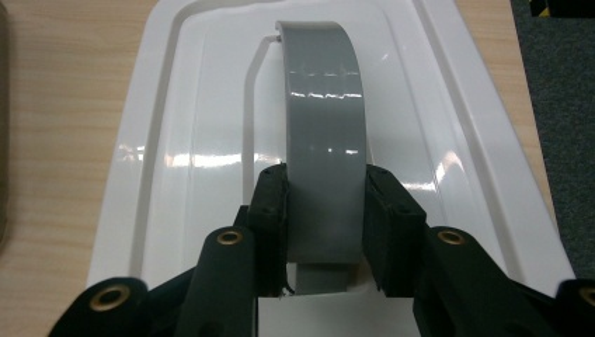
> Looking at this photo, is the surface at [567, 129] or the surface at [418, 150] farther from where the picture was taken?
surface at [567, 129]
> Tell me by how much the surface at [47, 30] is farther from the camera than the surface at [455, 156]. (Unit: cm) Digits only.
6
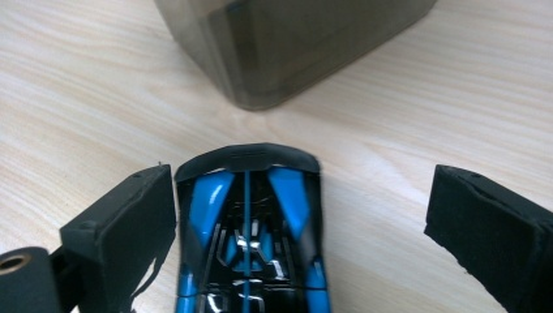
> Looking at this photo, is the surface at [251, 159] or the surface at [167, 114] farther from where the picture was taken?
surface at [167, 114]
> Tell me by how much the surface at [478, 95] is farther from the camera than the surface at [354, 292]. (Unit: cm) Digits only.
5
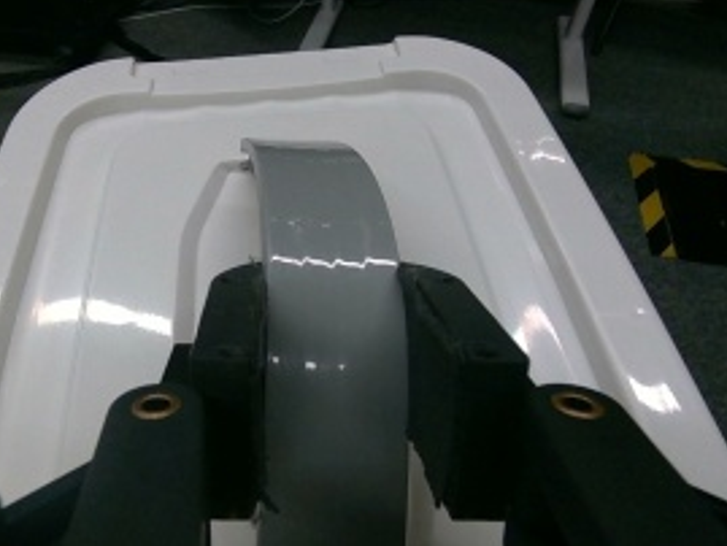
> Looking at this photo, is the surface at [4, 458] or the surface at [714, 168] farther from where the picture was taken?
surface at [714, 168]
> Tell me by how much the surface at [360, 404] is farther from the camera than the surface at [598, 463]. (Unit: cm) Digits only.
3
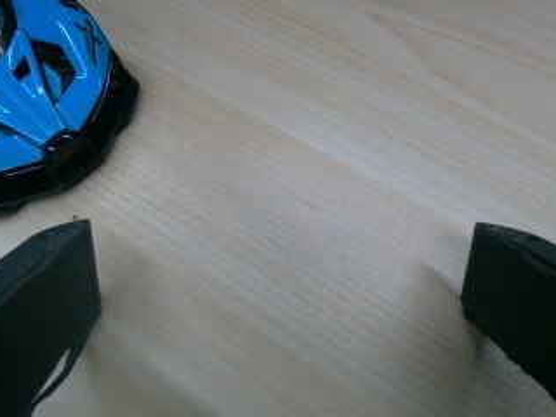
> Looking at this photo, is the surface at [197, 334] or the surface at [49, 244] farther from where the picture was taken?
surface at [197, 334]
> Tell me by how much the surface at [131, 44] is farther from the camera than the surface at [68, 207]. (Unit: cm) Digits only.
3
